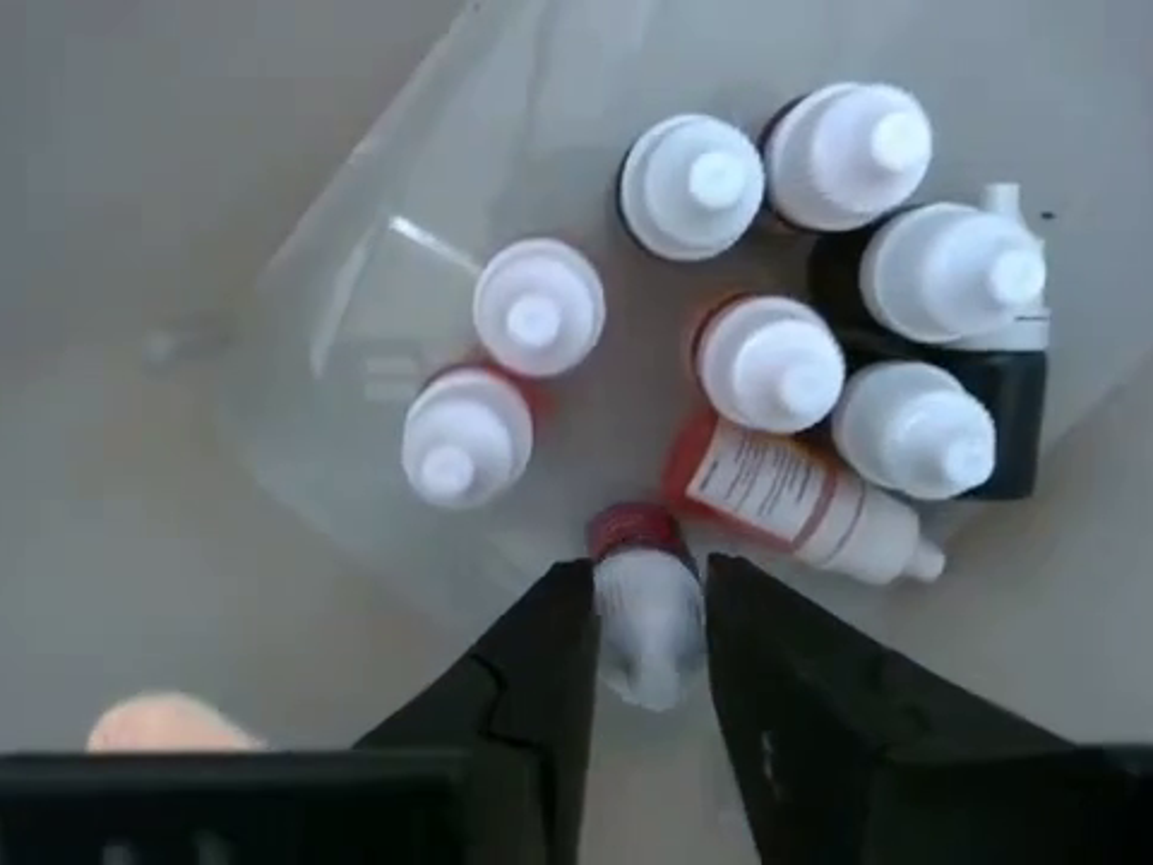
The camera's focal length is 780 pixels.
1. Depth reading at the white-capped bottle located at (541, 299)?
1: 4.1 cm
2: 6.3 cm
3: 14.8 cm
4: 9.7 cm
4
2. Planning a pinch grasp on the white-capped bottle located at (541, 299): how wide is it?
1.7 cm
